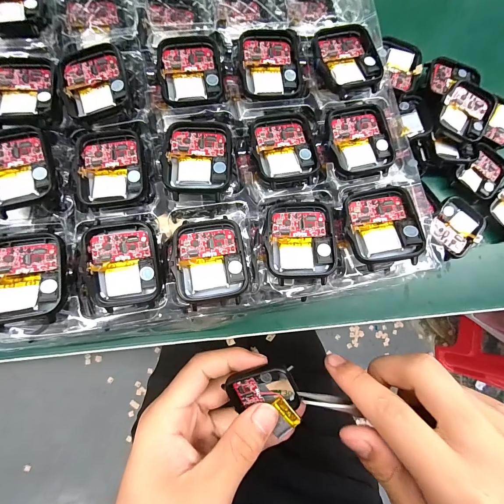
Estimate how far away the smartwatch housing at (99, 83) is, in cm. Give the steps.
Edge pixels: (84, 49), (103, 119)
Real size ≈ 4.2 cm
Size in the image = √((103 - 84)² + (119 - 49)²) = 73 px
Focal length ≈ 270 px
Depth = focal length · real size / size in the image = 270 · 4.2 / 73 = 15.5 cm
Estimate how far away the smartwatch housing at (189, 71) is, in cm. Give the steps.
Edge pixels: (189, 36), (189, 106)
Real size ≈ 4.3 cm
Size in the image = 106 - 36 = 70 px
Depth = focal length · real size / size in the image = 270 · 4.3 / 70 = 16.6 cm
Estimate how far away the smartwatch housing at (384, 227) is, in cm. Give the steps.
Edge pixels: (344, 228), (422, 228)
Real size ≈ 4.4 cm
Size in the image = 422 - 344 = 78 px
Depth = focal length · real size / size in the image = 270 · 4.4 / 78 = 15.2 cm
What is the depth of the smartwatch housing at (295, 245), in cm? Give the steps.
Edge pixels: (301, 203), (300, 278)
Real size ≈ 4.1 cm
Size in the image = √((301 - 300)² + (278 - 203)²) = 75 px
Depth = focal length · real size / size in the image = 270 · 4.1 / 75 = 14.8 cm
